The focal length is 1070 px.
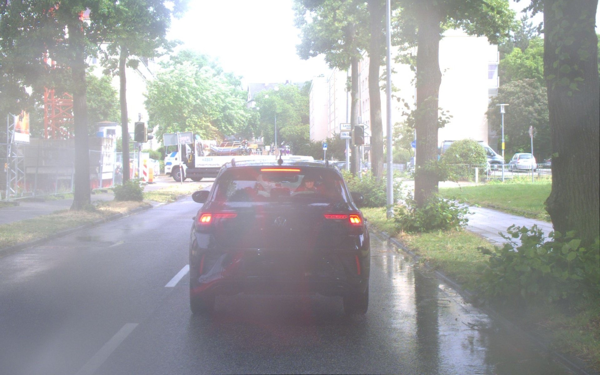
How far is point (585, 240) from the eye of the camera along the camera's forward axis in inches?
390

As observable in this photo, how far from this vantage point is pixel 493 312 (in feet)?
35.4

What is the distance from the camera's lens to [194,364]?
26.6 ft

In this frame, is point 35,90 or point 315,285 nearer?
point 315,285

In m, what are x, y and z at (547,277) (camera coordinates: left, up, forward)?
(-2.26, -0.84, 9.67)

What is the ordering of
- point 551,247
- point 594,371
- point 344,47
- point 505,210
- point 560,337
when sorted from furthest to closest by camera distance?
point 344,47, point 505,210, point 551,247, point 560,337, point 594,371

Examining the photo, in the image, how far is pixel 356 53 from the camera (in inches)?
1765

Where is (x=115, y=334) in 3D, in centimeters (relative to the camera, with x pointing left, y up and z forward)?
(162, -134, 955)

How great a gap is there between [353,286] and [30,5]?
21.6 m

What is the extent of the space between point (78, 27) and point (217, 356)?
19562 millimetres

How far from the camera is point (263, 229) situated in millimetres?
9788

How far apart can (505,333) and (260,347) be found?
2481 mm

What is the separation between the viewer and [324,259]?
9.84 metres

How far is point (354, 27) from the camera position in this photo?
4546cm

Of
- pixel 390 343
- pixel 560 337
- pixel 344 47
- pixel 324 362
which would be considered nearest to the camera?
pixel 324 362

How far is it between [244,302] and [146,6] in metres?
23.1

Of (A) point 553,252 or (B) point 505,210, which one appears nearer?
(A) point 553,252

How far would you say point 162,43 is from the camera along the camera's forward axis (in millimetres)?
35225

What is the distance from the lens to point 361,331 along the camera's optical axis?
9.81 meters

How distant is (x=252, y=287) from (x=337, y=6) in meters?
34.8

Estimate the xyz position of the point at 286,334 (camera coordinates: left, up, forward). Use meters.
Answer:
(0.11, -1.36, 9.75)

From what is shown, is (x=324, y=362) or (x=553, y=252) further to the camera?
(x=553, y=252)

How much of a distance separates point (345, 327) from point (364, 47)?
35.7m
